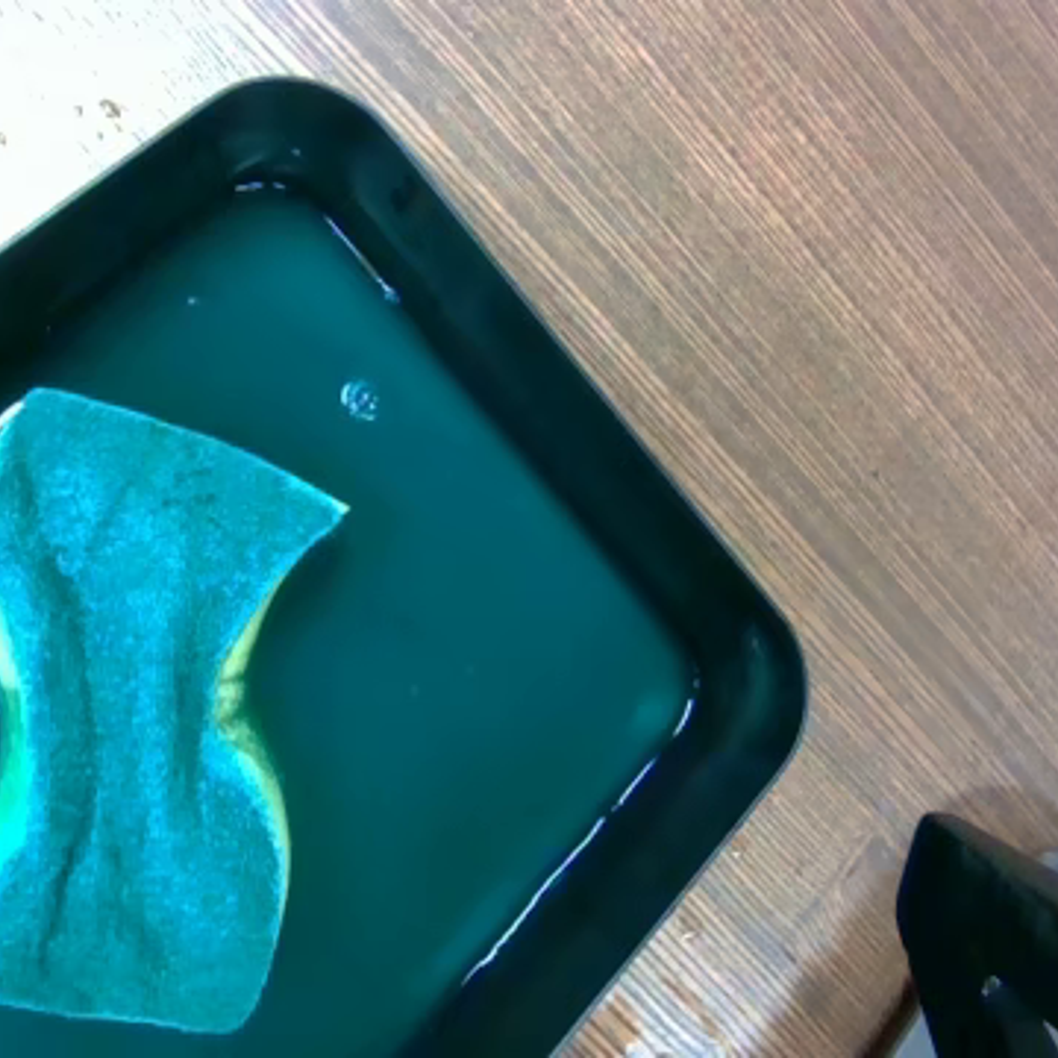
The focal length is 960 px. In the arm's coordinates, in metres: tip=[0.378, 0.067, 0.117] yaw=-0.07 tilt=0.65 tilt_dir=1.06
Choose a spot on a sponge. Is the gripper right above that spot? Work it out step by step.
Sponge: pixel (136, 706)
Where the gripper would land: (265, 761)
Gap right in the picture ~ -0.025 m
Gap up in the picture ~ 0.011 m
Picture right, in the arm's axes = (cos(yaw), sin(yaw)) = (cos(-0.07), sin(-0.07)) = (0.998, -0.070)
Picture up, in the arm's axes = (-sin(yaw), cos(yaw)) = (0.070, 0.998)
Move = gap right * picture right + gap up * picture up = -0.025 * (0.998, -0.070) + 0.011 * (0.070, 0.998) = (-0.024, 0.013) m
Goal = tip + move = (0.378, 0.067) + (-0.024, 0.013) = (0.354, 0.080) m
Distance to move = sqrt((-0.024)**2 + 0.013**2) = 0.027 m
Lined up (within 0.02 m)? 0.027 >= 0.02, so no
